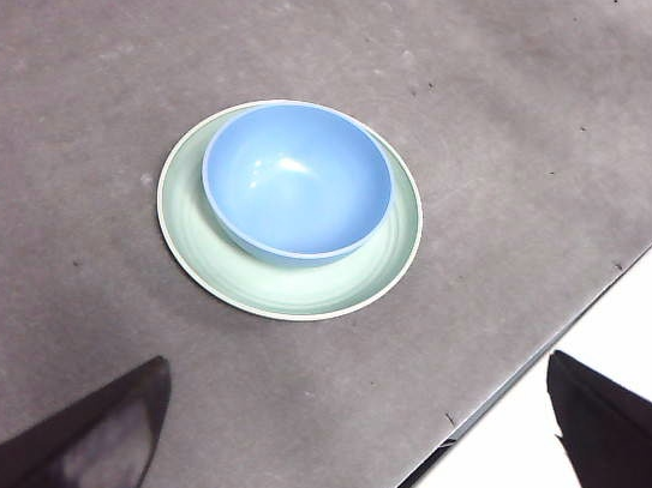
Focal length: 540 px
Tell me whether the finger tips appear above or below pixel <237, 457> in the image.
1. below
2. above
2.
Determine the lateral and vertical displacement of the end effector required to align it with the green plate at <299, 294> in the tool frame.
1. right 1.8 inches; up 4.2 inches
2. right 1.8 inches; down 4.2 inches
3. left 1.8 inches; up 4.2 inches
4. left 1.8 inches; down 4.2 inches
4.
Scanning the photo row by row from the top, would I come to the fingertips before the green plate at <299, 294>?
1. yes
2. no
2.
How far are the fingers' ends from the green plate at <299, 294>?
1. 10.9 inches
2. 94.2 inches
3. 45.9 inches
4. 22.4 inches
1.
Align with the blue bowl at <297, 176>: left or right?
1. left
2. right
1.
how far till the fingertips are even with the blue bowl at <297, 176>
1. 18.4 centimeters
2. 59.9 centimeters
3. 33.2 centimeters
3.
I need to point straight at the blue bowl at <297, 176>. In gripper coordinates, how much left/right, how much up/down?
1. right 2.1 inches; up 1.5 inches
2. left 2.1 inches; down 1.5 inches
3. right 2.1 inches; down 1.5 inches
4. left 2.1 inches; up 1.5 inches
2.
